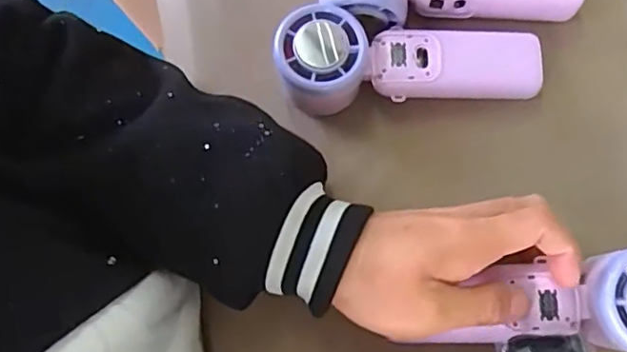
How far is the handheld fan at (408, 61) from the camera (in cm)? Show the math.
Edges: (274, 60), (542, 60)
Actual span ≈ 16.7 cm
Span in pixels = 542 - 274 = 268 px
Focal length ≈ 590 px
Distance from the camera = focal length × actual span / span in pixels = 590 × 16.7 / 268 = 36.8 cm
